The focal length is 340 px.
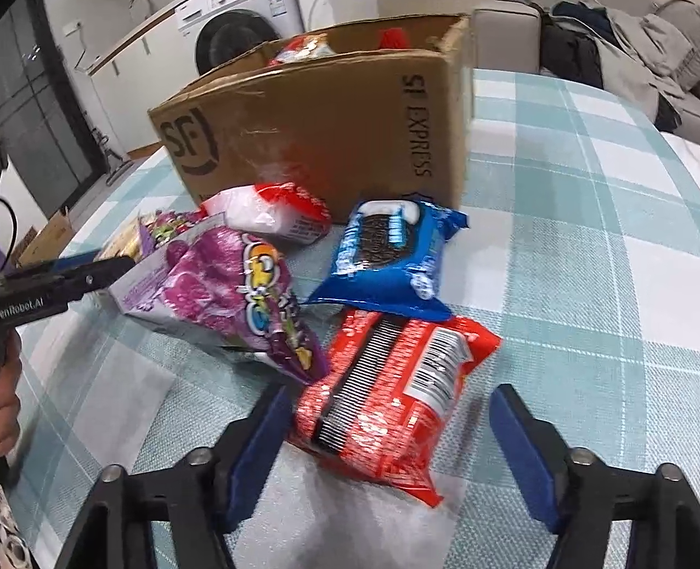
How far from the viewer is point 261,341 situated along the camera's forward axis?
113mm

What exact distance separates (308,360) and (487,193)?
157mm

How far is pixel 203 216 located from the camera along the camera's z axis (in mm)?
174

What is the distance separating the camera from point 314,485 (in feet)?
0.373

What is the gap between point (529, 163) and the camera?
0.708 ft

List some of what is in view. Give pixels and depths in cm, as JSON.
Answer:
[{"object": "purple candy bag", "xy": [226, 288], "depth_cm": 11.7}, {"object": "red-and-white pouch", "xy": [271, 210], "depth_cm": 16.0}, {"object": "red biscuit packet", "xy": [391, 398], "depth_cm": 10.2}, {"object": "blue cookie packet", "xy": [394, 249], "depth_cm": 13.7}]

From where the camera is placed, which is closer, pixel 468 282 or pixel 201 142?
pixel 468 282

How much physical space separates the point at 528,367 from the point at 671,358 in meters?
0.081

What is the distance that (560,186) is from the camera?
0.193m

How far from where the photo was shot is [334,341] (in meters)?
0.126

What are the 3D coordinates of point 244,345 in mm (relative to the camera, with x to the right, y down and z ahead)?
(-37, 21, 112)

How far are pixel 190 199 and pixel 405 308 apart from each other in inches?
10.52

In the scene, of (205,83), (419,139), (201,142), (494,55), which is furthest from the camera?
(494,55)

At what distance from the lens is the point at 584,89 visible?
324 mm

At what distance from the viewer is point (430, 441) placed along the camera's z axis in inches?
3.87

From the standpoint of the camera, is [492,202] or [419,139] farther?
[492,202]

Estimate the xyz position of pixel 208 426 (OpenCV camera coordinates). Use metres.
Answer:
(-0.068, 0.065, 0.139)

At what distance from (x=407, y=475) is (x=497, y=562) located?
0.051 metres
